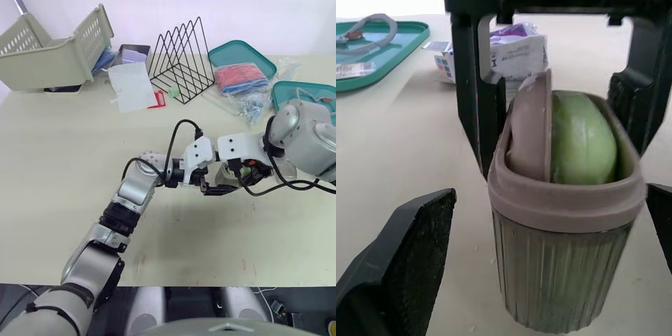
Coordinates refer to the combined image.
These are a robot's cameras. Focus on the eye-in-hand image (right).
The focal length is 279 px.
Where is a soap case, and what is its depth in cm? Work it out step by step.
Pixel: (563, 273)
Edges: (488, 180), (628, 234)
Size in the image = √((628 - 488)² + (234 - 180)²) = 150 px
Real size ≈ 4.2 cm
Depth = focal length × real size / size in the image = 279 × 4.2 / 150 = 7.8 cm
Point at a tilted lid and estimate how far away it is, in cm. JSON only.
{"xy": [530, 124], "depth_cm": 7.2}
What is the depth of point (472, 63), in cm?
9.2
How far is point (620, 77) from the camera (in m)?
0.106
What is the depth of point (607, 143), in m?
0.075
